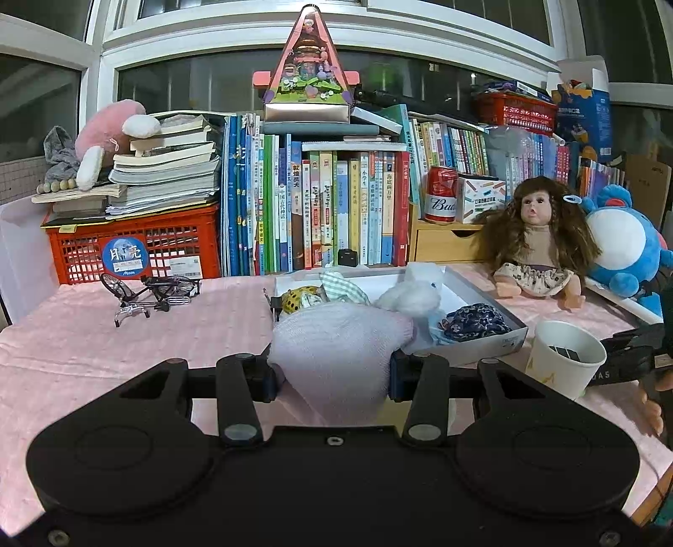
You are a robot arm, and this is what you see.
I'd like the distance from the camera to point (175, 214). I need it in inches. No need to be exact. about 18 inches
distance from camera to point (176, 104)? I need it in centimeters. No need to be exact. about 69 centimeters
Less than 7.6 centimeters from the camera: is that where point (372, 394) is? no
